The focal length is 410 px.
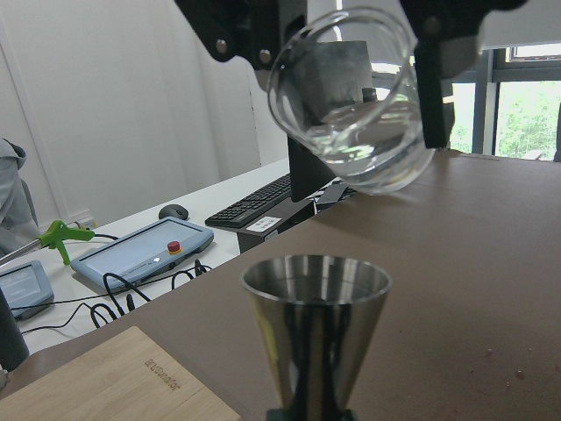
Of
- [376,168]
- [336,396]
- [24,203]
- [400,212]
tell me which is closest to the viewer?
[336,396]

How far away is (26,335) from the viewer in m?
0.78

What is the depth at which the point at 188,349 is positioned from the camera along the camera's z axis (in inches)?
21.13

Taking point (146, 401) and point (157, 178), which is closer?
point (146, 401)

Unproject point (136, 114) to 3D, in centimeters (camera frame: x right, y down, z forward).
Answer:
(-90.1, -61.2, 253.9)

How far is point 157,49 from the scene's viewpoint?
2.55 metres

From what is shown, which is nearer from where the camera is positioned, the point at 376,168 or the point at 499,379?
the point at 376,168

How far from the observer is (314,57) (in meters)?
0.13

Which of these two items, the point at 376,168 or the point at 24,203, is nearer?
the point at 376,168

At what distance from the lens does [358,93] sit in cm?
13.1

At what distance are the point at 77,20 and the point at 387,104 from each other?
2.57m

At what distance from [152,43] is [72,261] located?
1951 millimetres

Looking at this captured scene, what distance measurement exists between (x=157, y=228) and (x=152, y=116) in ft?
5.57

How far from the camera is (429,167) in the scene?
43.64 inches

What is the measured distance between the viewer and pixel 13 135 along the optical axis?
210.2 centimetres

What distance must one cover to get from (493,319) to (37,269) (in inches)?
37.80

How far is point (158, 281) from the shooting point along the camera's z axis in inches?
35.32

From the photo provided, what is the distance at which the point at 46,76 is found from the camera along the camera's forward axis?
2.16 meters

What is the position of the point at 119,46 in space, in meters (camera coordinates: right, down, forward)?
(-0.948, -0.974, 2.391)

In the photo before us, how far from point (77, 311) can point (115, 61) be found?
1979 millimetres

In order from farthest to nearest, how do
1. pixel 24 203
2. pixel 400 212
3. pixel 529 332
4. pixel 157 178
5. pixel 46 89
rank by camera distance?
pixel 157 178 → pixel 46 89 → pixel 24 203 → pixel 400 212 → pixel 529 332

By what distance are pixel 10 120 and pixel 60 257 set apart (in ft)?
4.63

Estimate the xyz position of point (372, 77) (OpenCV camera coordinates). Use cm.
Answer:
(2.9, -4.3, 12.9)
